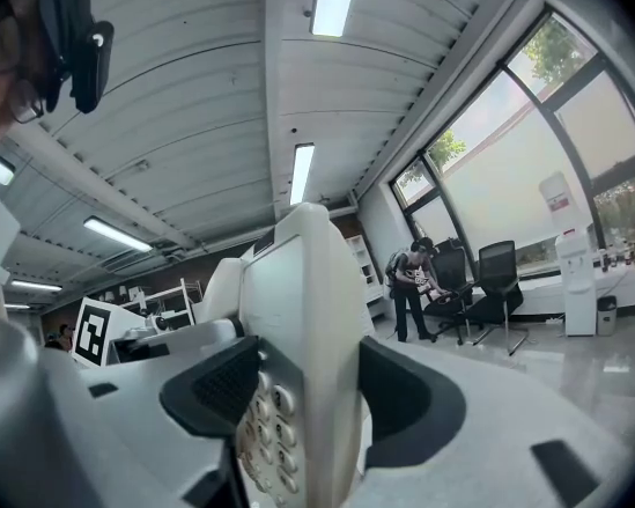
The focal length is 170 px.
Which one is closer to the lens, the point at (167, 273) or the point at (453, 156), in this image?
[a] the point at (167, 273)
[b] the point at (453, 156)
b
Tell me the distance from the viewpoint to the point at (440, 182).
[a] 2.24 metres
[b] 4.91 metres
a
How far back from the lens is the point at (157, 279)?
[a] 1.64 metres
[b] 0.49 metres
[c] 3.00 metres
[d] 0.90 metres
c
